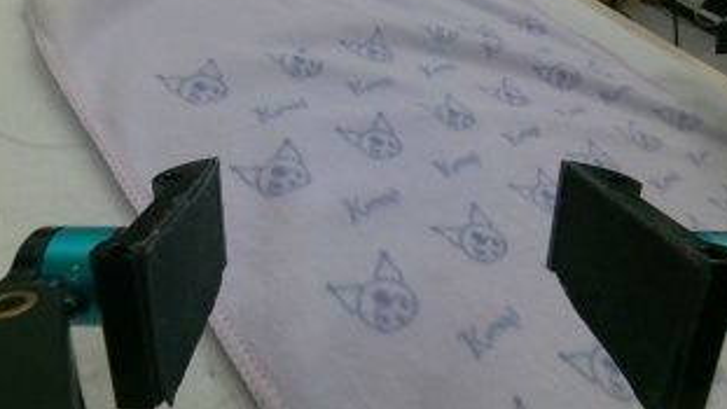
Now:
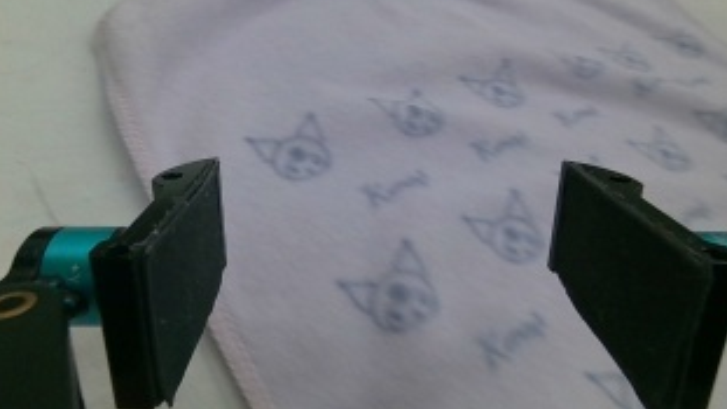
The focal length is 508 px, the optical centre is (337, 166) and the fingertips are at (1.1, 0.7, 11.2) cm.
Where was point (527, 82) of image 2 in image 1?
[396, 46]
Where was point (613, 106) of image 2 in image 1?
[468, 63]
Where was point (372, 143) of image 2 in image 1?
[263, 81]
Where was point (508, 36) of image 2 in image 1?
[382, 15]
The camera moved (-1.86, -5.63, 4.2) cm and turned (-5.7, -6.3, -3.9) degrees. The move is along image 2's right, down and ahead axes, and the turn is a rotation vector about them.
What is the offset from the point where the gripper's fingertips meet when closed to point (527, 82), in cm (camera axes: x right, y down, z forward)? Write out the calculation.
Same point in image 1: (396, 46)
Lens distortion: small
Without the rotation = (396, 46) rotated by (5.7, 6.3, 3.9) degrees = (466, -5)
Parallax in y = -5 - 82 = -87 px
Pixels from centre = -5 - 166 = -171 px
Depth = (focal length * move down - pixels from centre * move ahead) / parallax = (508 * (-5.63) - (-171) * 4.2) / (-87) = (-2860.04 - (-718.2)) / (-87) = -2141.84 / (-87) = 24.6 cm
Right of the camera = (x - centre x) * depth / focal length = (527 - 337) * 24.6 / 508 = 9.2 cm
Down from the camera = (y - centre y) * depth / focal length = (82 - 166) * 24.6 / 508 = -4.1 cm
Offset = (right, down, depth) - fingertips = (9.2, -4.1, 24.6) - (1.1, 0.7, 11.2) = (8.1, -4.8, 13.4) cm
Would closing now pinch that exact spot? no
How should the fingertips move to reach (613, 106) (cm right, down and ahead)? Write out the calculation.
Same point in image 1: (468, 63)
Lens distortion: small
Without the rotation = (468, 63) rotated by (5.7, 6.3, 3.9) degrees = (543, 16)
Parallax in y = 16 - 106 = -90 px
Pixels from centre = 16 - 166 = -150 px
Depth = (focal length * move down - pixels from centre * move ahead) / parallax = (508 * (-5.63) - (-150) * 4.2) / (-90) = (-2860.04 - (-630)) / (-90) = -2230.04 / (-90) = 24.8 cm
Right of the camera = (x - centre x) * depth / focal length = (613 - 337) * 24.8 / 508 = 13.5 cm
Down from the camera = (y - centre y) * depth / focal length = (106 - 166) * 24.8 / 508 = -2.9 cm
Offset = (right, down, depth) - fingertips = (13.5, -2.9, 24.8) - (1.1, 0.7, 11.2) = (12.4, -3.6, 13.6) cm
Would closing now pinch that exact spot? no
